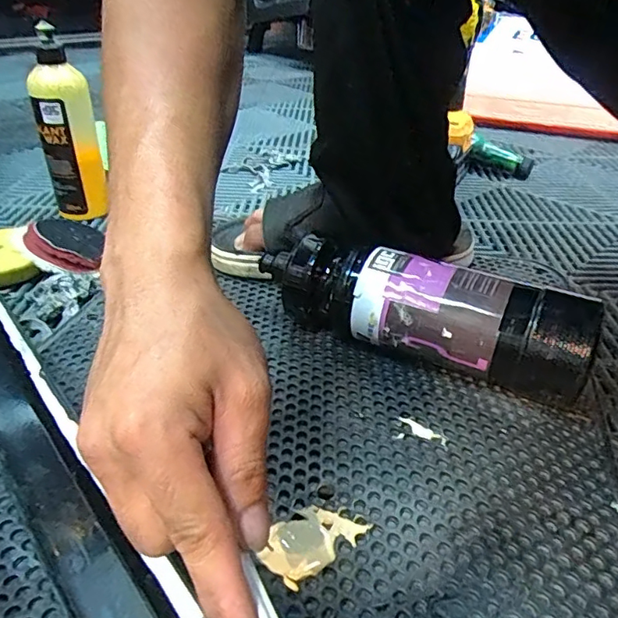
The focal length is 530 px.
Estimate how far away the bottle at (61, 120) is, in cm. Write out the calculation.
Edges: (41, 20), (93, 220)
Real size: about 24.4 cm
Size in pixels = sqrt((93 - 41)^2 + (220 - 20)^2) = 207 px
Distance = focal length * real size / size in pixels = 530 * 24.4 / 207 = 62.5 cm
